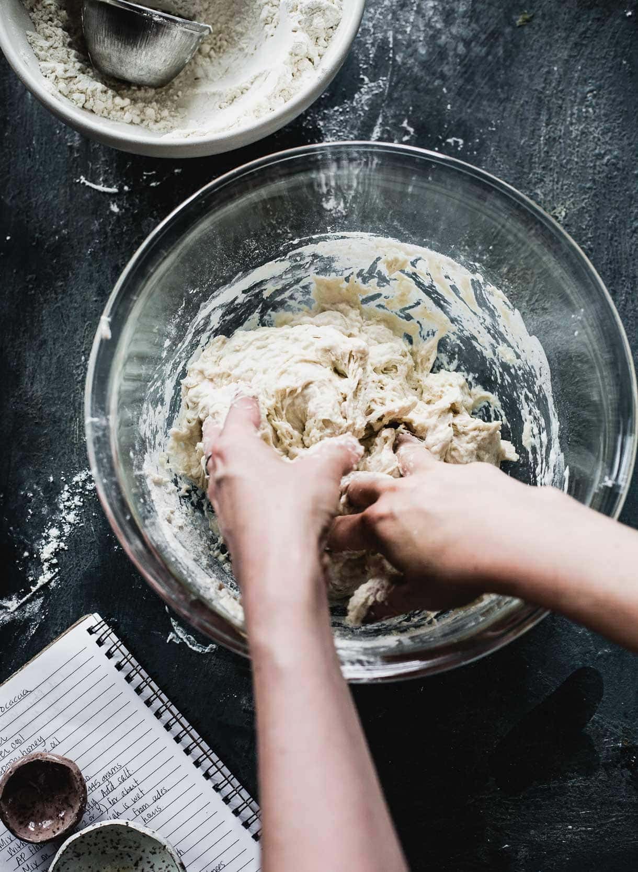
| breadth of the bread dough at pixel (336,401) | 18 centimetres. |
